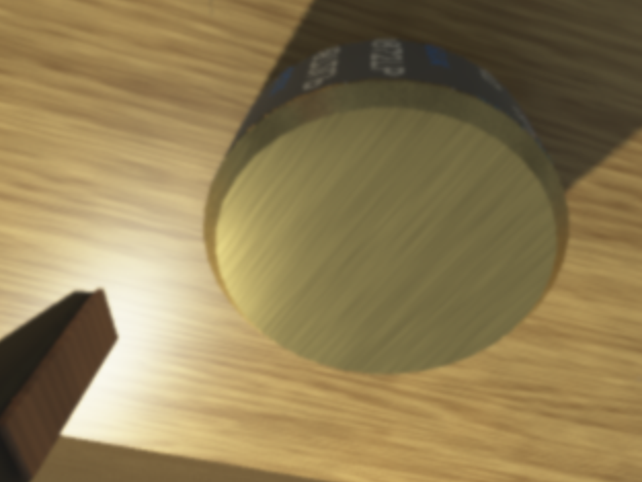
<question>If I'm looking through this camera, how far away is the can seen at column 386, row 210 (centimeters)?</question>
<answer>It's about 11.4 centimeters away.</answer>
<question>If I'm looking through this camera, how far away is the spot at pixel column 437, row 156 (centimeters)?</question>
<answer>It's about 10.5 centimeters away.</answer>
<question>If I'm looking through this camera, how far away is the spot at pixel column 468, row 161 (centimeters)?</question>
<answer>It's about 10.4 centimeters away.</answer>
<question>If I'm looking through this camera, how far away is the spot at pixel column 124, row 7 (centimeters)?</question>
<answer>It's about 12.6 centimeters away.</answer>
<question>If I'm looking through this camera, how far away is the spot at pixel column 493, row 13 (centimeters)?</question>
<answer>It's about 11.7 centimeters away.</answer>
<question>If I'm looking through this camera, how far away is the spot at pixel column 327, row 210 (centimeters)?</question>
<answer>It's about 11.6 centimeters away.</answer>
